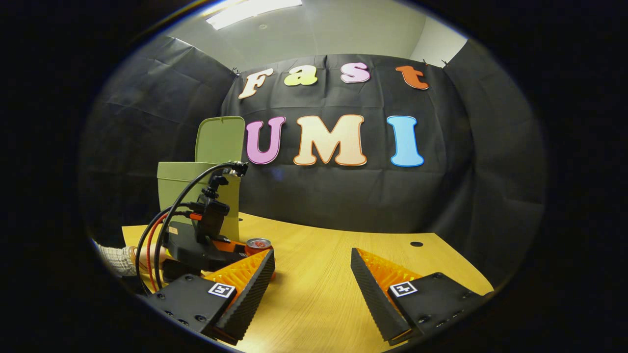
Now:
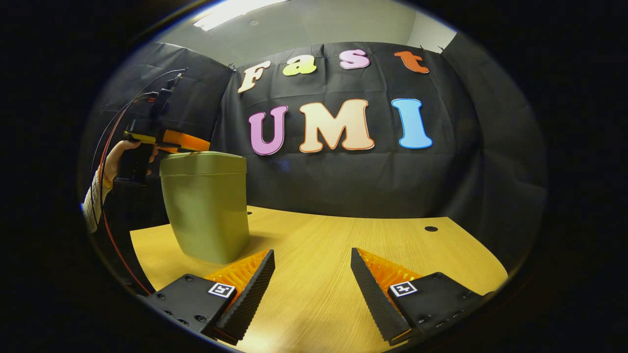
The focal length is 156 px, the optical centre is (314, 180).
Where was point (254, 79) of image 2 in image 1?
[255, 86]
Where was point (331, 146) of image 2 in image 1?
[325, 160]
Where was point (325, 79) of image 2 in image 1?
[324, 92]
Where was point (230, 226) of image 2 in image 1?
[224, 230]
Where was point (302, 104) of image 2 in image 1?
[300, 116]
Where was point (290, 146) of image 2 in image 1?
[285, 157]
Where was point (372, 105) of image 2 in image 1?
[368, 121]
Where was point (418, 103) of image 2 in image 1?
[413, 120]
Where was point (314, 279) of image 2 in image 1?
[300, 286]
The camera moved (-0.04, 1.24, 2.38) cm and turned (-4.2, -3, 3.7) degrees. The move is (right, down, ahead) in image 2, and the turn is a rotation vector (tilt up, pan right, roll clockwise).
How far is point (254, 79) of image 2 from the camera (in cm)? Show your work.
Match in image 1: (255, 86)
Lens distortion: too large to triangulate
Depth by eye ≈ 94.7 cm
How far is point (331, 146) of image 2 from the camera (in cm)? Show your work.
Match in image 1: (325, 160)
Lens distortion: small
Without the rotation = (325, 160) rotated by (4.2, 3, -3.7) degrees = (332, 147)
Disparity in x = 332 - 331 = 1 px, too small to triangulate
Depth by eye ≈ 75.5 cm
